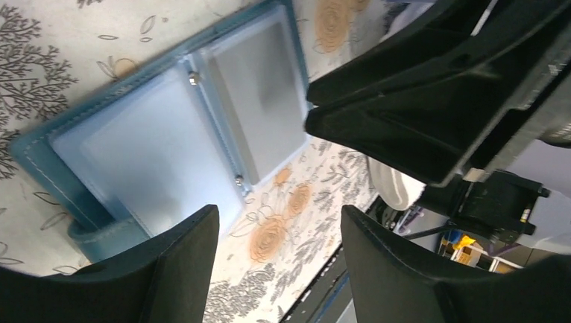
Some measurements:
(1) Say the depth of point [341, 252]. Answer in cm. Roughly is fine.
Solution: 37 centimeters.
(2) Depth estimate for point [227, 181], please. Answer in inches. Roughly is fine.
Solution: 7 inches.
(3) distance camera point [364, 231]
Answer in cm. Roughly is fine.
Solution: 11 centimeters.
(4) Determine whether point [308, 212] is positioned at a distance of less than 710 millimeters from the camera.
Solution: Yes.
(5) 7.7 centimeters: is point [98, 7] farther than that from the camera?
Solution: Yes.
